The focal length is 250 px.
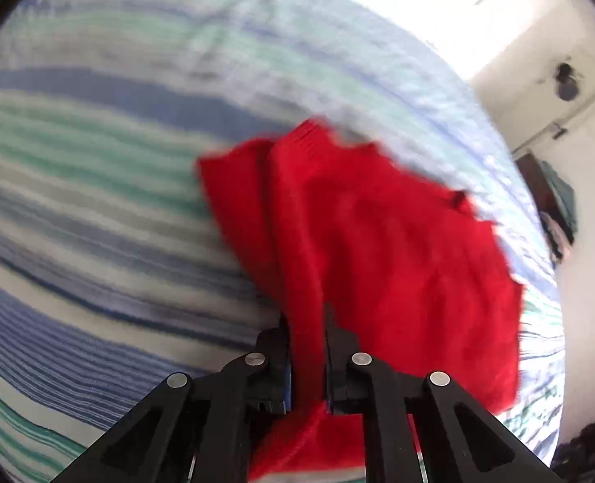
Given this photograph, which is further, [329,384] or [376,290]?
[376,290]

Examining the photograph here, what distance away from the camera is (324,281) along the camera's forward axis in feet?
0.501

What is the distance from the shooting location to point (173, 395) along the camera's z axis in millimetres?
58

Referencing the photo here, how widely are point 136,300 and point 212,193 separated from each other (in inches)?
3.06

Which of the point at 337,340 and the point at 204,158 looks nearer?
the point at 337,340

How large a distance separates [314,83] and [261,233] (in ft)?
0.687

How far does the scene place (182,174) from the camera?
15.2 centimetres

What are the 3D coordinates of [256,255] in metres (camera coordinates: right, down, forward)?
(-0.022, 0.007, 0.138)

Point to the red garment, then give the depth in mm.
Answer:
[374,240], 176 mm

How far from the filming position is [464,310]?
0.190 meters

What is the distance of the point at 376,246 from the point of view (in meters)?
0.173

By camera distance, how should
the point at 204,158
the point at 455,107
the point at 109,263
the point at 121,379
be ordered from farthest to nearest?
the point at 455,107 > the point at 204,158 > the point at 109,263 > the point at 121,379

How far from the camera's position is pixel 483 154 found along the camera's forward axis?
449 mm

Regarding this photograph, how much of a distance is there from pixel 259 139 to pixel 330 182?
61mm

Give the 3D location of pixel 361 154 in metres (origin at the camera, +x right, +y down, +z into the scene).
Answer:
(0.054, -0.075, 0.203)

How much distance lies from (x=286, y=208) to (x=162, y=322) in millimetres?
90

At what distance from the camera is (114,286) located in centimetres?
11.2

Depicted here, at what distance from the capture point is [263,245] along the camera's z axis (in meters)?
0.136
